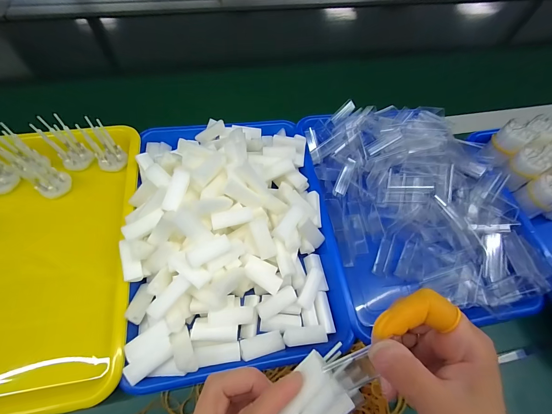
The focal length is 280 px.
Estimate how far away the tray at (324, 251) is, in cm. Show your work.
Opposite edges: (200, 126), (200, 384)
True size: about 30.7 cm
Size in pixels = 384 - 126 = 258 px
Depth = focal length * true size / size in pixels = 280 * 30.7 / 258 = 33.3 cm
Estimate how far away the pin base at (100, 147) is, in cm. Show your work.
Opposite edges: (84, 117), (124, 166)
True size: about 8.5 cm
Size in pixels = sqrt((124 - 84)^2 + (166 - 117)^2) = 63 px
Depth = focal length * true size / size in pixels = 280 * 8.5 / 63 = 37.8 cm
